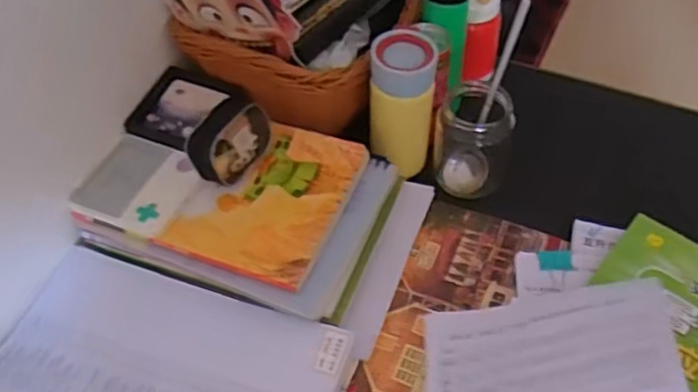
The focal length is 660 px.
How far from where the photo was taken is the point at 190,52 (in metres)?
0.703

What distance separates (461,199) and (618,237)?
0.164 metres

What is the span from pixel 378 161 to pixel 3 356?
1.239ft

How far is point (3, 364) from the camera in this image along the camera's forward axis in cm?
58.4

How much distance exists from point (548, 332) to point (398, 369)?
0.138 meters

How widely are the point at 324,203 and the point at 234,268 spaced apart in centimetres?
10.2

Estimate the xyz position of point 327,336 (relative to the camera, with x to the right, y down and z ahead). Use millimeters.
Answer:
(-18, 123, 578)

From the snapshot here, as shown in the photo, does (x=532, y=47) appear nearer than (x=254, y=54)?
No

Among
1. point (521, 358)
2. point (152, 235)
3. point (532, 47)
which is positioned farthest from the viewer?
point (532, 47)

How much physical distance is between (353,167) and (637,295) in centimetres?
28.4

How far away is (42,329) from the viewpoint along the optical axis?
1.999 feet

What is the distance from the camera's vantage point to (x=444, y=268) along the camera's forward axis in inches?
25.81

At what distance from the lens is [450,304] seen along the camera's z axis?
2.072ft

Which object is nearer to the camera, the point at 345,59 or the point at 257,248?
the point at 257,248

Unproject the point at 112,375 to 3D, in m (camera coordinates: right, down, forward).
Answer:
(-0.203, 0.156, 0.582)

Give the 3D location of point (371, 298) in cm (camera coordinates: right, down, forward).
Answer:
(2.2, 9.7, 62.2)

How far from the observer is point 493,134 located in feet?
2.108

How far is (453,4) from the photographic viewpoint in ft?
2.255

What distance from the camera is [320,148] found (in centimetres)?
65.7

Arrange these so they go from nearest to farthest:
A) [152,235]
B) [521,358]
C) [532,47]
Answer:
[521,358]
[152,235]
[532,47]

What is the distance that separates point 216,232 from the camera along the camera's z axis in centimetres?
61.3

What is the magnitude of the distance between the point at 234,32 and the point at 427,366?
1.180 ft

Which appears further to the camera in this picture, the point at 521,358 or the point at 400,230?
the point at 400,230
